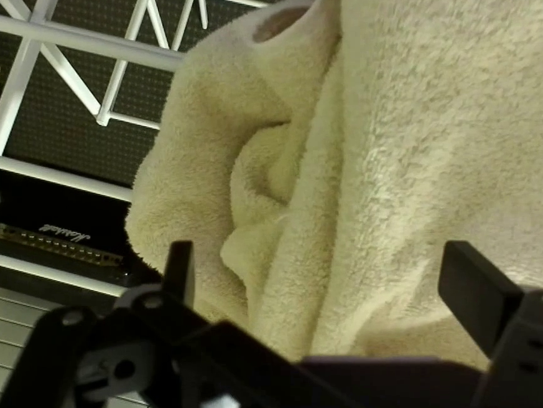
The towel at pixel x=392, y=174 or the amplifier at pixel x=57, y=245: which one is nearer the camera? towel
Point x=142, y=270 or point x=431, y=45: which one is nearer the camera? point x=431, y=45
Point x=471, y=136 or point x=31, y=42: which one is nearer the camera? point x=471, y=136
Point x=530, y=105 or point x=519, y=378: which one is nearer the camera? point x=519, y=378
